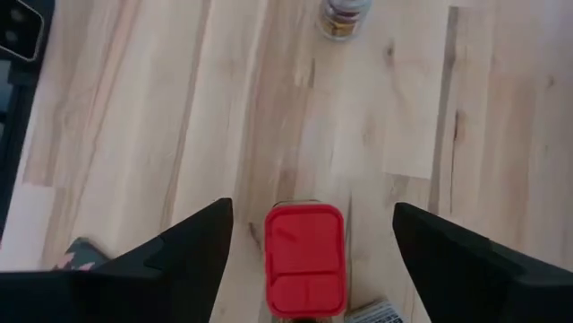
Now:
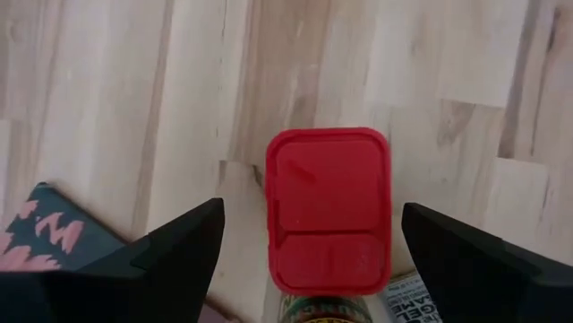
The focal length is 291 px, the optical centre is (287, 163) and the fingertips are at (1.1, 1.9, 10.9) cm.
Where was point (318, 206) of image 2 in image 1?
[298, 256]
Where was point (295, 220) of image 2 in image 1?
[284, 266]
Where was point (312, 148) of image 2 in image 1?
[294, 218]
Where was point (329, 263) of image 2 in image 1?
[306, 294]
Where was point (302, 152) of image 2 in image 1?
[288, 222]
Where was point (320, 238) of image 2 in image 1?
[300, 277]
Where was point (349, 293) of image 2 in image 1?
[319, 315]
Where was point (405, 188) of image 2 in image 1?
[362, 240]
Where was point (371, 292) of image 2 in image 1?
[333, 314]
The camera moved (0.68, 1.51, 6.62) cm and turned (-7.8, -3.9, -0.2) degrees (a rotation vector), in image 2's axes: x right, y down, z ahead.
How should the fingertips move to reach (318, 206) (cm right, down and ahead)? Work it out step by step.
In image 1: (298, 256)
Lens distortion: small
Without the rotation = (298, 256) rotated by (7.8, 3.9, 0.2) degrees = (317, 214)
Disparity in y = 214 − 206 = 8 px, too small to triangulate
Depth ≈ 11.0 cm
Right of the camera = (x − centre x) × depth ÷ focal length = (318 − 287) × 11.0 ÷ 291 = 1.2 cm
Down from the camera = (y − centre y) × depth ÷ focal length = (206 − 163) × 11.0 ÷ 291 = 1.6 cm
From the fingertips = (right, down, depth) − fingertips = (1.2, 1.6, 11.0) − (1.1, 1.9, 10.9) = (0.1, -0.3, 0.1) cm
Between the fingers? yes
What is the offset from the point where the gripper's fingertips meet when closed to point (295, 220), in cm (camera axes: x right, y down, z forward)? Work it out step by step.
In image 1: (284, 266)
Lens distortion: small
Without the rotation = (284, 266) rotated by (7.8, 3.9, 0.2) degrees = (303, 223)
Disparity in x = 303 − 295 = 8 px, too small to triangulate
Depth ≈ 11.1 cm
Right of the camera = (x − centre x) × depth ÷ focal length = (295 − 287) × 11.1 ÷ 291 = 0.3 cm
Down from the camera = (y − centre y) × depth ÷ focal length = (220 − 163) × 11.1 ÷ 291 = 2.2 cm
From the fingertips = (right, down, depth) − fingertips = (0.3, 2.2, 11.1) − (1.1, 1.9, 10.9) = (-0.8, 0.3, 0.2) cm
Between the fingers? yes
